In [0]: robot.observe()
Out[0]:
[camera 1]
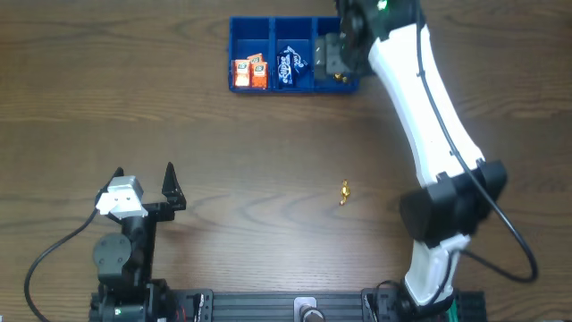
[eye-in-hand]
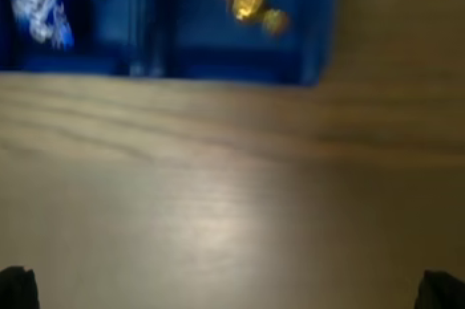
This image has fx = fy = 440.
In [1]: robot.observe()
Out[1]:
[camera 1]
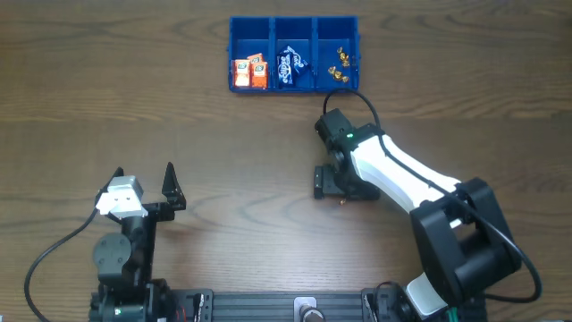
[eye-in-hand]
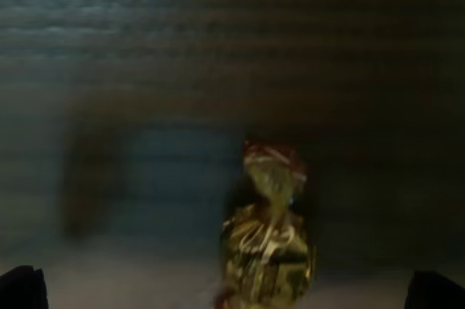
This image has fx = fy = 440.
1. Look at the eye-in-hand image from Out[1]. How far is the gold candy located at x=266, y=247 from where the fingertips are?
1.3 cm from the fingertips.
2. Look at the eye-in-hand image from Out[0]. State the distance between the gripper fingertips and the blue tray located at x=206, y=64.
I estimate 20.5 cm.
